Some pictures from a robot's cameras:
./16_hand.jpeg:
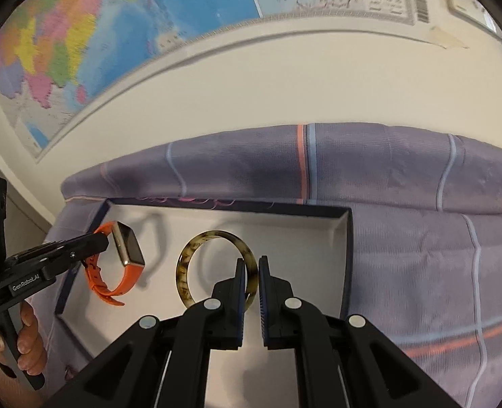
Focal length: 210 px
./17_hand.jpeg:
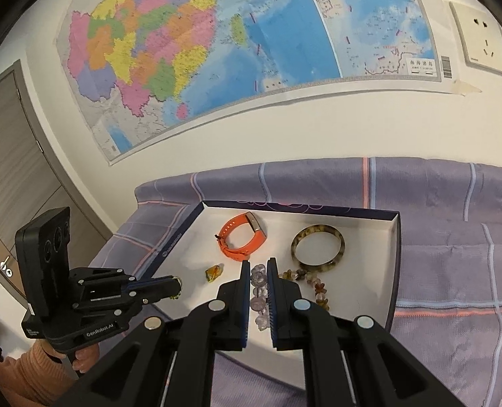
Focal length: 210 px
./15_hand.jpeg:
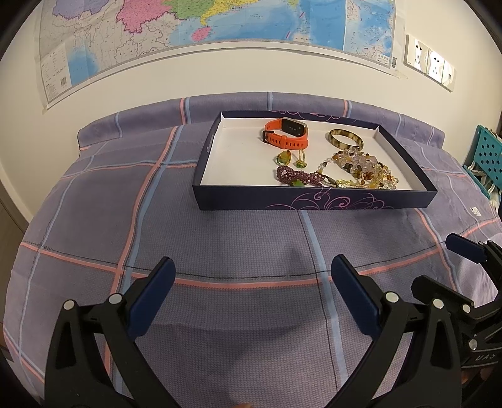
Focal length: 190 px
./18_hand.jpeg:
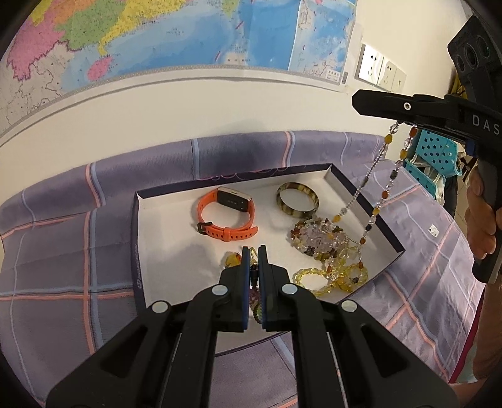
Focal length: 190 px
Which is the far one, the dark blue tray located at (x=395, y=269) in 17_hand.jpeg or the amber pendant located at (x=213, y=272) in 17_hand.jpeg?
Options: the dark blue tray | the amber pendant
the amber pendant
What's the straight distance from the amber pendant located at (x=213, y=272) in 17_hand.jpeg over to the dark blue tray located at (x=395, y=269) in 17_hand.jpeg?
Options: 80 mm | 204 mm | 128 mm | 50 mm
204 mm
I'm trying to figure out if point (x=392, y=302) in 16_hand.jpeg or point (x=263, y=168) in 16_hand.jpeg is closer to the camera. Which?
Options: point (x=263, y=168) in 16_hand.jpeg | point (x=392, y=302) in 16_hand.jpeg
point (x=392, y=302) in 16_hand.jpeg
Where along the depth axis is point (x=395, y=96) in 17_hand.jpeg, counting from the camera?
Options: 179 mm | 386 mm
179 mm
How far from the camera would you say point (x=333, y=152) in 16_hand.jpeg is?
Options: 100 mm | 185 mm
185 mm
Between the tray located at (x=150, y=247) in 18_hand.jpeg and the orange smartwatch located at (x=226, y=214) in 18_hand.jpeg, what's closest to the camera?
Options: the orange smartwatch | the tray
the tray
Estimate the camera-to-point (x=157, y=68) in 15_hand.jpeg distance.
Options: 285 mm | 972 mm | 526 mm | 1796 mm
285 mm
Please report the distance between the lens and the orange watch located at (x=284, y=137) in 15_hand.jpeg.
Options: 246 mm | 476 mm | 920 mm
246 mm
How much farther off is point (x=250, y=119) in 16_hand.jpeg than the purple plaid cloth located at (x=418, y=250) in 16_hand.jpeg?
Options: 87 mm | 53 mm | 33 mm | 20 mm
87 mm
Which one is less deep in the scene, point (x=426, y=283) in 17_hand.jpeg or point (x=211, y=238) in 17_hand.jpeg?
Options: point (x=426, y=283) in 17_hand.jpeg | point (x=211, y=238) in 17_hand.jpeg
point (x=426, y=283) in 17_hand.jpeg
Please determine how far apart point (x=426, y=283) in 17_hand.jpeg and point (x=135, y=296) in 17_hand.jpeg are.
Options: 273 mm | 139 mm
273 mm
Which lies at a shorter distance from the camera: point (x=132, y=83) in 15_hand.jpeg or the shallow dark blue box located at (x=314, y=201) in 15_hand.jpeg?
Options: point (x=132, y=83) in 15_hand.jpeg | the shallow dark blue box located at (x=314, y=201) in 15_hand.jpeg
the shallow dark blue box located at (x=314, y=201) in 15_hand.jpeg
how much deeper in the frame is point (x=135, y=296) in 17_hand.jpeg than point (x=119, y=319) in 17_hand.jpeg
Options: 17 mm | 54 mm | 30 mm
30 mm
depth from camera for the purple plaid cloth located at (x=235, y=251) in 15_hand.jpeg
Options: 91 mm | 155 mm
155 mm
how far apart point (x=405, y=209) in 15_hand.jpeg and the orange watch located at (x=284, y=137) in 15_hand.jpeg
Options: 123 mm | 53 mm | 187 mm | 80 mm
187 mm
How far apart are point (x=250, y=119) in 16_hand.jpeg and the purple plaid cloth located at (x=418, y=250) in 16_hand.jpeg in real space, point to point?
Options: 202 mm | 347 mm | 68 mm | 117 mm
202 mm
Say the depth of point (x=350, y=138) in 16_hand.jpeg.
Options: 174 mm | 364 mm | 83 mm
174 mm
